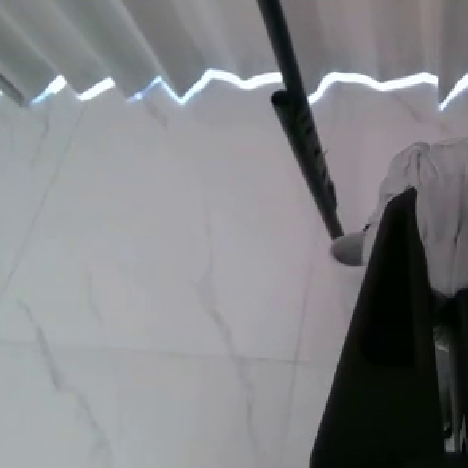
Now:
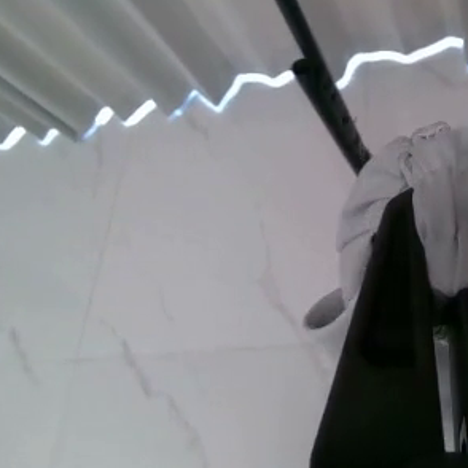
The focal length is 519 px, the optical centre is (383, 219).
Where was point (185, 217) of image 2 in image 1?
[128, 206]
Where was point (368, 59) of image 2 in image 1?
[342, 79]
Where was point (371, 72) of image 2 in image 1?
[343, 92]
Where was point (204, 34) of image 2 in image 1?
[180, 23]
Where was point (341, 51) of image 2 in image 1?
[317, 67]
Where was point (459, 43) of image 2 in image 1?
[433, 81]
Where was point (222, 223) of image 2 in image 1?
[166, 219]
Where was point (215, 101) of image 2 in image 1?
[180, 91]
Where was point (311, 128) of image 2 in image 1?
[274, 137]
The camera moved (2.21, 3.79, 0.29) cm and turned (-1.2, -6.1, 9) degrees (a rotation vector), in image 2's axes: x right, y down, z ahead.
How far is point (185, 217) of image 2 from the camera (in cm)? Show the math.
Match in image 1: (128, 206)
Lens distortion: small
Corrected for the turn = (128, 206) rotated by (1.2, 6.1, -9) degrees = (193, 230)
Disparity in y = 230 - 217 = 13 px
Pixels from centre = 230 - 219 = 11 px
Depth = (focal length · move down - pixels from centre · move ahead) / disparity = (519 · 3.79 - 11 · 0.29) / 13 = (1967.01 - 3.19) / 13 = 1963.82 / 13 = 151.1 cm
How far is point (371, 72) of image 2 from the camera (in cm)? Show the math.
Match in image 1: (343, 92)
Lens distortion: small
Corrected for the turn = (343, 92) rotated by (1.2, 6.1, -9) degrees = (378, 85)
Disparity in y = 85 - 72 = 13 px
Pixels from centre = 85 - 219 = -134 px
Depth = (focal length · move down - pixels from centre · move ahead) / disparity = (519 · 3.79 - (-134) · 0.29) / 13 = (1967.01 - (-38.86)) / 13 = 2005.87 / 13 = 154.3 cm
